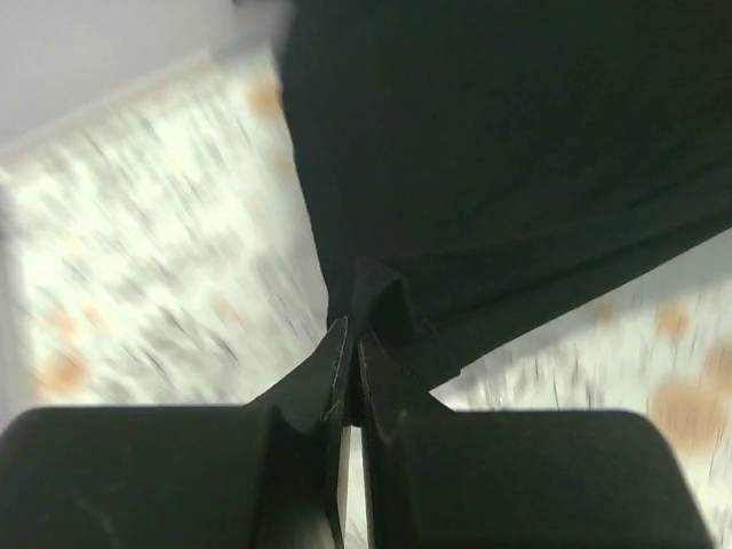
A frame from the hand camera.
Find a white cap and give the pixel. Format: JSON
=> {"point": null}
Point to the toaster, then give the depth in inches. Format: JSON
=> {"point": null, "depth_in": null}
